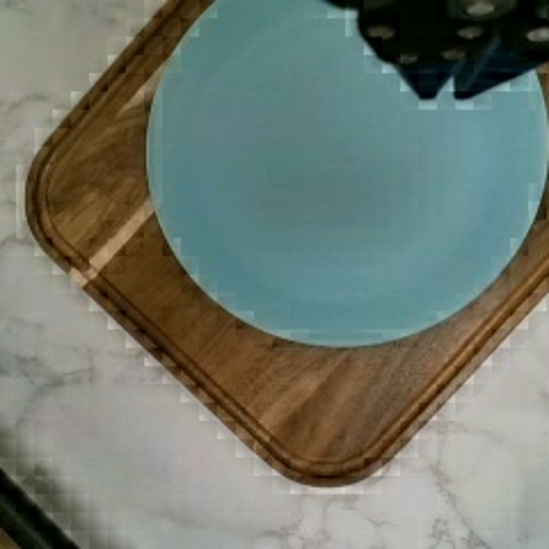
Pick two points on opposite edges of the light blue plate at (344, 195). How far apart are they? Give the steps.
Physical size ≈ 24.8 cm
Edge pixels: (151, 116), (518, 246)
Size in pixels = √((518 - 151)² + (246 - 116)²) = 389 px
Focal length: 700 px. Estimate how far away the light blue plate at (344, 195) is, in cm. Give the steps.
Distance = focal length · physical size / size in pixels = 700 · 24.8 / 389 = 44.6 cm
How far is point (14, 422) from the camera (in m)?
0.490
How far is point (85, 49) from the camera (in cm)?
50.5
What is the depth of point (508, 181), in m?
0.437
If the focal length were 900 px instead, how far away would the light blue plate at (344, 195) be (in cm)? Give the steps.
Distance = focal length · physical size / size in pixels = 900 · 24.8 / 389 = 57.4 cm
